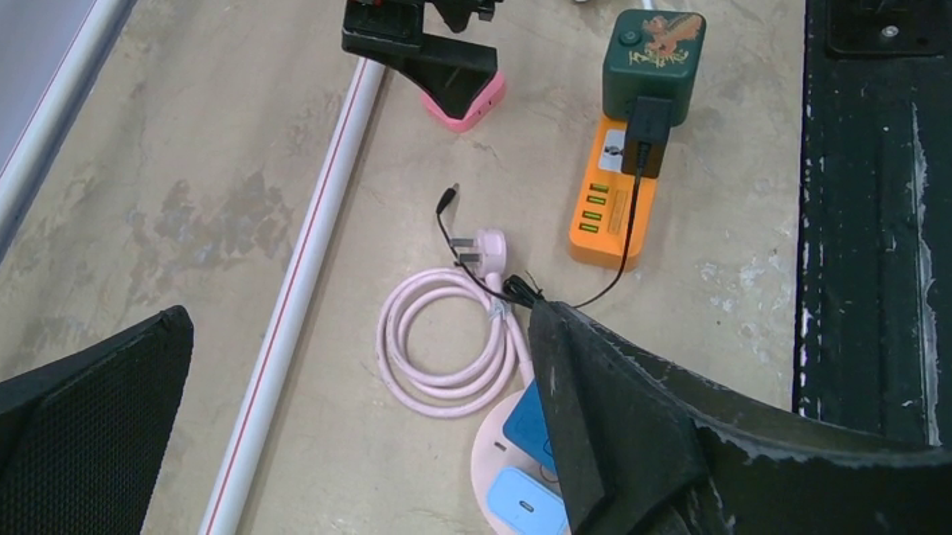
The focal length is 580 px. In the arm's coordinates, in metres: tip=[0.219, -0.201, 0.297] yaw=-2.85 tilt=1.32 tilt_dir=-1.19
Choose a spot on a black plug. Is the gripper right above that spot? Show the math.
Black plug: pixel (650, 117)
Where the gripper would land: (518, 432)
Gap right in the image ≈ 0.111 m
Gap up in the image ≈ 0.179 m
Image right, in the arm's axes = (cos(yaw), sin(yaw)) = (cos(-2.85), sin(-2.85)) = (-0.958, -0.287)
Image up, in the arm's axes = (-sin(yaw), cos(yaw)) = (0.287, -0.958)
Move = gap right × image right + gap up × image up = 0.111 × (-0.958, -0.287) + 0.179 × (0.287, -0.958) = (-0.055, -0.203) m
New position = tip + move = (0.219, -0.201) + (-0.055, -0.203) = (0.164, -0.404) m
Length of the move = √((-0.055)² + (-0.203)²) = 0.210 m
Lined up (within 0.02 m)? 0.210 ≥ 0.02, so no
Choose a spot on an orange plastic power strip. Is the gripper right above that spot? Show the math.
Orange plastic power strip: pixel (599, 225)
Where the gripper would land: (518, 432)
Gap right in the image ≈ 0.071 m
Gap up in the image ≈ 0.130 m
Image right, in the arm's axes = (cos(yaw), sin(yaw)) = (cos(-2.85), sin(-2.85)) = (-0.958, -0.287)
Image up, in the arm's axes = (-sin(yaw), cos(yaw)) = (0.287, -0.958)
Move = gap right × image right + gap up × image up = 0.071 × (-0.958, -0.287) + 0.130 × (0.287, -0.958) = (-0.031, -0.145) m
New position = tip + move = (0.219, -0.201) + (-0.031, -0.145) = (0.188, -0.346) m
Length of the move = √((-0.031)² + (-0.145)²) = 0.148 m
Lined up (within 0.02 m)? 0.148 ≥ 0.02, so no
